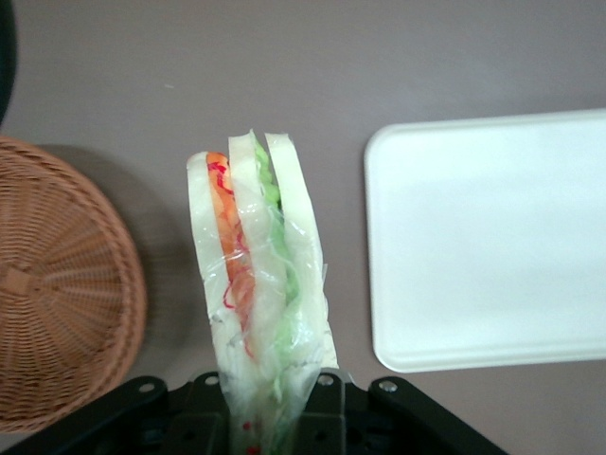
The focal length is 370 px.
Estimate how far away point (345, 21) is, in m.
0.357
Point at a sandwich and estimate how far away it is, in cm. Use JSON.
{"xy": [258, 285], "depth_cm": 12.4}
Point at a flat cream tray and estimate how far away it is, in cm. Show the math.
Pixel: (492, 238)
Edges: (483, 119), (496, 366)
Apparent size = sqrt((496 - 483)^2 + (366 - 119)^2) = 247 px
True size ≈ 27.0 cm
Depth = focal length * true size / apparent size = 370 * 27.0 / 247 = 40.4 cm
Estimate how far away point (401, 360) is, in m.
0.408
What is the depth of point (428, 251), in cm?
39.1
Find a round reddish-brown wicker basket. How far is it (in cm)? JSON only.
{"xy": [57, 295], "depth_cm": 38.3}
